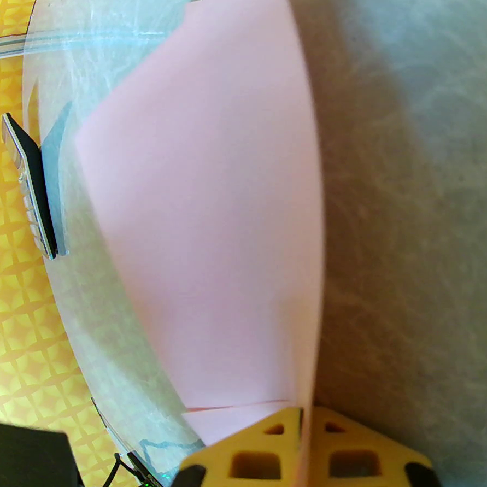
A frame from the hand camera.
If the left and right halves of the photo were swapped, would the calculator at (29, 185) end up in the right half? yes
Hit the calculator at (29, 185) sideways toward the farthest side edge of the frame. Which way is that, right or left? right
